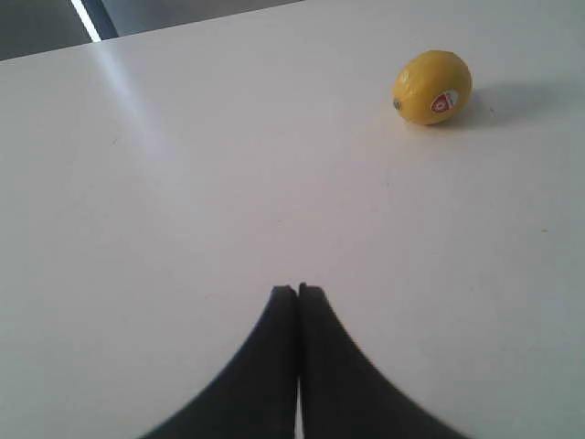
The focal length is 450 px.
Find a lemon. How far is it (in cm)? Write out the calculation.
Pixel: (431, 87)
Endpoints: (392, 87), (472, 87)
Size in pixels = 472 - 392 = 80 px
Physical size ≈ 6.1 cm
Depth = focal length × physical size / size in pixels = 450 × 6.1 / 80 = 34.3 cm
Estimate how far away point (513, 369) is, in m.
0.220
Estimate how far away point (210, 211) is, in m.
0.351
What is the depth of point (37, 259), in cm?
34.4
